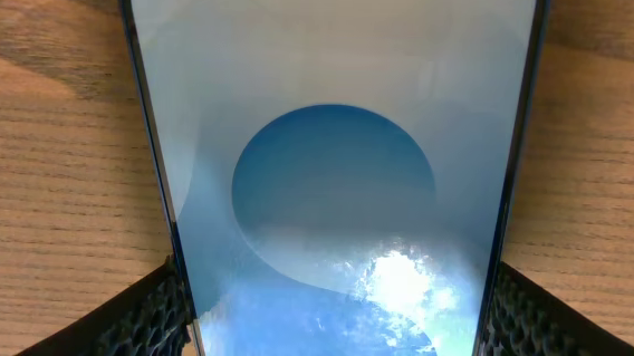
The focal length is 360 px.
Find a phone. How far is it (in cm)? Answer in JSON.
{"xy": [334, 67], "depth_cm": 6.8}
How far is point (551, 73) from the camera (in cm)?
7.6
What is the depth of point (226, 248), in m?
0.08
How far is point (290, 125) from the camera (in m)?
0.07
